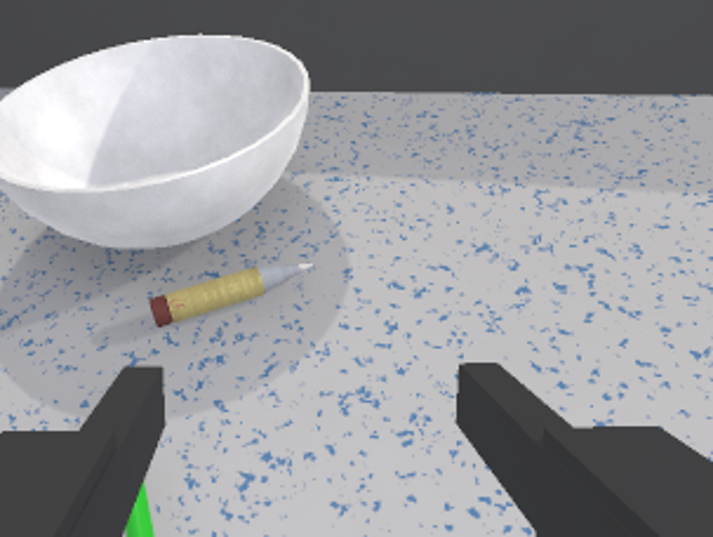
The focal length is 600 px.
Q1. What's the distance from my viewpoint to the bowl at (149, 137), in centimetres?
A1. Maybe 40.7 cm.

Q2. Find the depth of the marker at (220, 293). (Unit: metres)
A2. Looks like 0.292 m.

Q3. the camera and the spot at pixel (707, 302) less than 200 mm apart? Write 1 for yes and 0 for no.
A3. 0

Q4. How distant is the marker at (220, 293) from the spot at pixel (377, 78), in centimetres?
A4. Straight line: 53.4 cm.

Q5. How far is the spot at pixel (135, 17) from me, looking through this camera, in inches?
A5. Roughly 29.3 in.

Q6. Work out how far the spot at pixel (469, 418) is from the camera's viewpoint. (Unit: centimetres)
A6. 14.2 cm or so.

